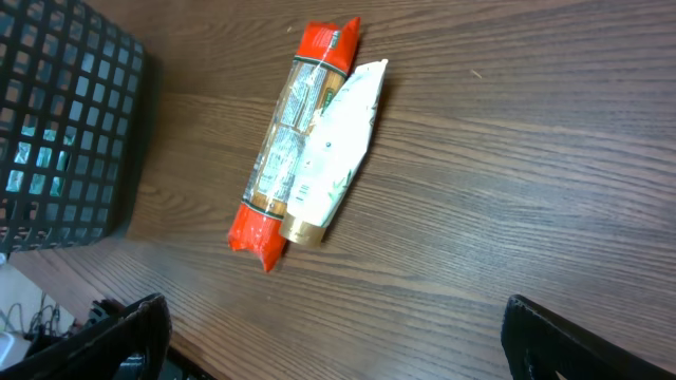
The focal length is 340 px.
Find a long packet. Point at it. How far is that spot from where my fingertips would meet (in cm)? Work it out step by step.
Where the fingertips would meet: pixel (334, 313), depth ≈ 9.5 cm
Long packet: pixel (324, 54), depth ≈ 38.6 cm
Forward = object depth - fingertip depth = 38.6 - 9.5 = 29.1 cm
Right of the fingertips ≈ -1.1 cm
Down from the fingertips ≈ -18.6 cm
Total distance = sqrt(forward^2 + right^2 + down^2) = sqrt(29.1^2 + (-1.1)^2 + (-18.6)^2) = 34.6 cm
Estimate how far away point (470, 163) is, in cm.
33.3
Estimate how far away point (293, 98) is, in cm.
39.5
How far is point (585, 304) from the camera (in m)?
0.272
